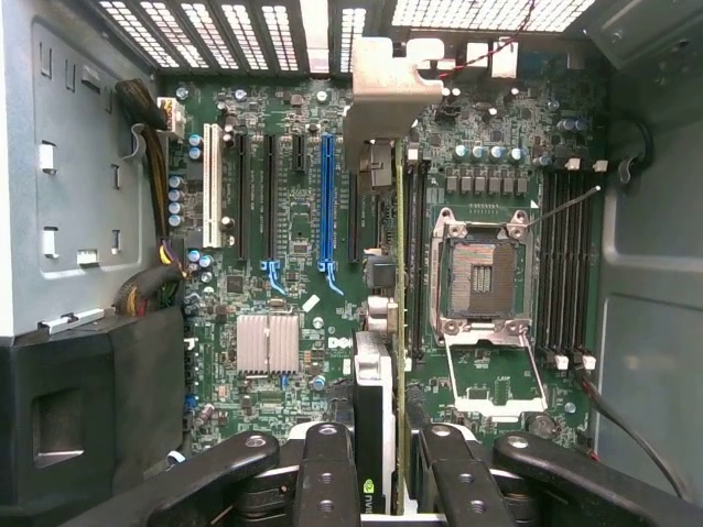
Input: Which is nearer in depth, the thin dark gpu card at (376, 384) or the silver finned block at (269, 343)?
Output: The thin dark gpu card
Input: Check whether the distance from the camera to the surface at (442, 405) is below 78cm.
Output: Yes
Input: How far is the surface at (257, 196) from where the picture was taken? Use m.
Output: 0.316m
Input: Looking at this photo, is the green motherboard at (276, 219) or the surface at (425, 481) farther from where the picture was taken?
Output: The green motherboard at (276, 219)
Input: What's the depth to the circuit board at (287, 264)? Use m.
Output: 0.320m
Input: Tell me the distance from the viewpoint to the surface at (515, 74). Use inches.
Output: 11.4in
